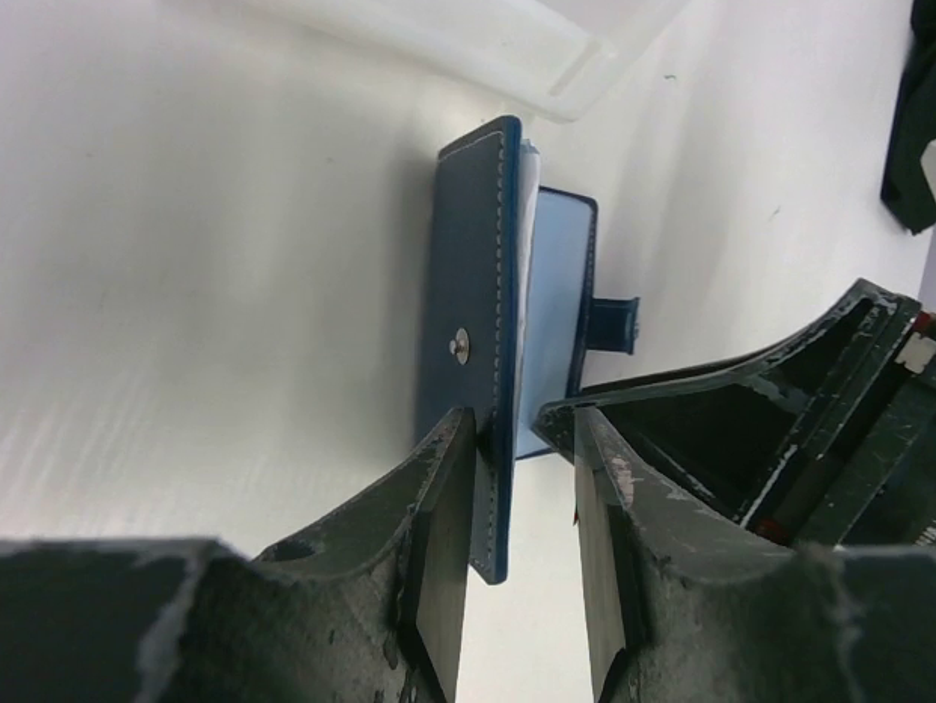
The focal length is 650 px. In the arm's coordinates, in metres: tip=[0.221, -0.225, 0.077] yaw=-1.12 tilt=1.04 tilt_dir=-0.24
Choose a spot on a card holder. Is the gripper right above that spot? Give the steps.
Card holder: at (464, 282)
Spot straight below the gripper: (511, 421)
Error right in the picture: about 0.004 m
Error up in the picture: about 0.031 m
Picture right, in the arm's axes = (cos(yaw), sin(yaw)) = (cos(-1.12), sin(-1.12)) = (0.436, -0.900)
Picture up, in the arm's axes = (-sin(yaw), cos(yaw)) = (0.900, 0.436)
Move = error right * picture right + error up * picture up = 0.004 * (0.436, -0.900) + 0.031 * (0.900, 0.436) = (0.030, 0.010) m
Target = tip + move = (0.221, -0.225) + (0.030, 0.010) = (0.251, -0.215) m
Length of the move = sqrt(0.030^2 + 0.010^2) = 0.032 m
Lined up (within 0.02 m)? 0.032 >= 0.02, so no
